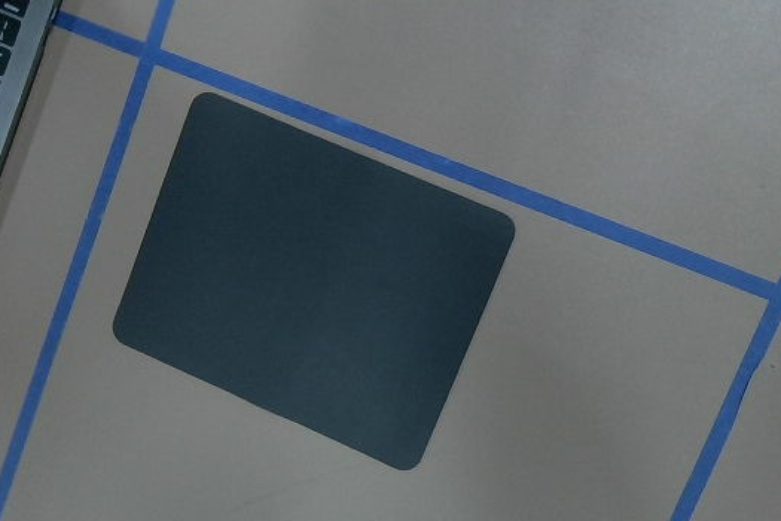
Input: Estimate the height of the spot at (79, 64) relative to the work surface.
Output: 0.0 inches
